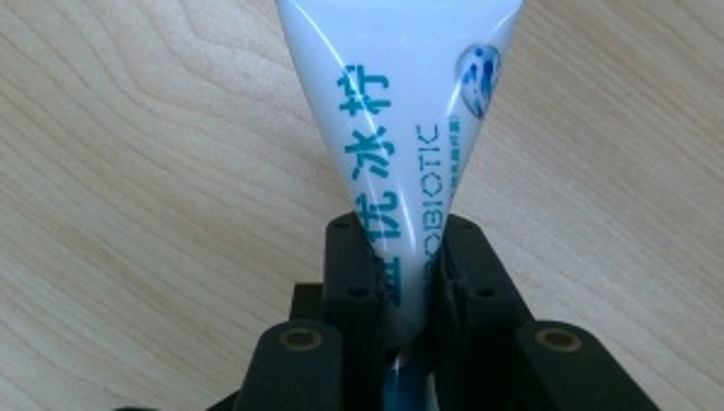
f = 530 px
Input: Estimate the distance between the camera and pixel (572, 57). A rough figure will do. Answer in a sentence.
Output: The camera is 170 millimeters from pixel (572, 57).
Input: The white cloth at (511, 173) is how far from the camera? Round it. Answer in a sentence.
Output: I can't spot any white cloth.
Input: From the camera, how far is pixel (640, 8)? A rough figure will do. Tell me briefly.
Output: Maybe 171 millimeters.
